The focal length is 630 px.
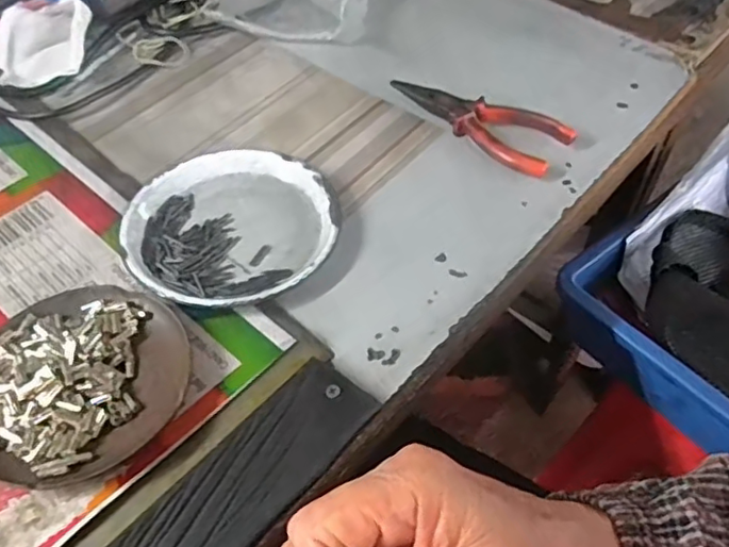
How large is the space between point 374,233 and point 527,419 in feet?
2.42

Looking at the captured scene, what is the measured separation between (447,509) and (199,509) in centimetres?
15.0

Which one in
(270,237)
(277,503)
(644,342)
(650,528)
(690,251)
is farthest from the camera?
(690,251)

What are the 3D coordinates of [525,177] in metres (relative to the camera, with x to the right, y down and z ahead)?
(0.115, -0.068, 0.448)

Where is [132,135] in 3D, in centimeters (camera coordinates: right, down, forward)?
(-17.2, -10.2, 49.0)

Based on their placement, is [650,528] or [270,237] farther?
[270,237]

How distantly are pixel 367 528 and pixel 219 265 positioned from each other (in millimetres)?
238

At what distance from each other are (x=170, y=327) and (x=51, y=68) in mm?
295

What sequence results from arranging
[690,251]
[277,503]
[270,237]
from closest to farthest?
[277,503]
[270,237]
[690,251]

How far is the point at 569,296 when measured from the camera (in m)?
0.50

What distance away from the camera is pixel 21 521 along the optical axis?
30.9 centimetres

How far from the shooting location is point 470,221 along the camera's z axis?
0.43 meters

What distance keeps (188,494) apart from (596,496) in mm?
189

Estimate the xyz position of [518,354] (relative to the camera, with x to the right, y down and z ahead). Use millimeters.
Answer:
(256, 135, 1029)

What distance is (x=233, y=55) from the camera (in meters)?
0.55

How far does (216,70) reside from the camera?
54.0cm

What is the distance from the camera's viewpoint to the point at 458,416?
39.90 inches

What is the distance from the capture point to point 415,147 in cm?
47.6

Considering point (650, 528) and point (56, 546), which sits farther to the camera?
point (56, 546)

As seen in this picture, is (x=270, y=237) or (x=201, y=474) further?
(x=270, y=237)

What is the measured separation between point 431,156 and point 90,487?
305 millimetres

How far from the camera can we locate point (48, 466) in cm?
31.1

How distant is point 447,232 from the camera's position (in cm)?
42.6
